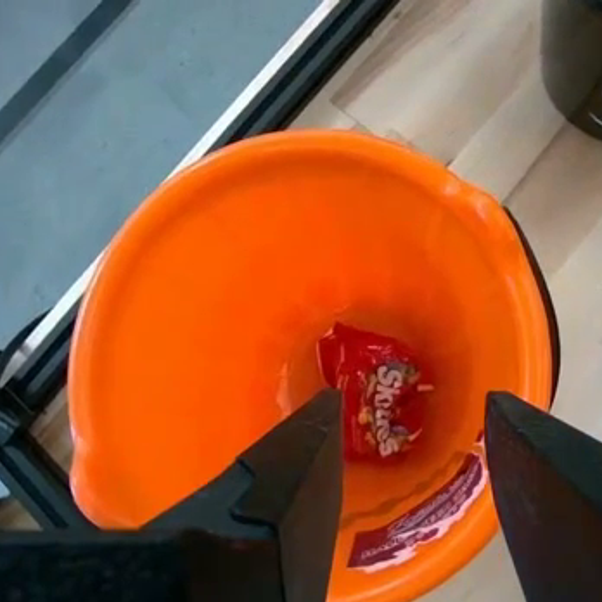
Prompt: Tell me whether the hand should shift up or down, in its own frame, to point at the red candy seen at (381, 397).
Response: Down.

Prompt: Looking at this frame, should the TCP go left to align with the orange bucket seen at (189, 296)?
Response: Yep.

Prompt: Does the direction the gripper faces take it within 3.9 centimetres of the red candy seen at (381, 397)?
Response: Nope.

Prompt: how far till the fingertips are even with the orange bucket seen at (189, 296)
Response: 13.2 centimetres.

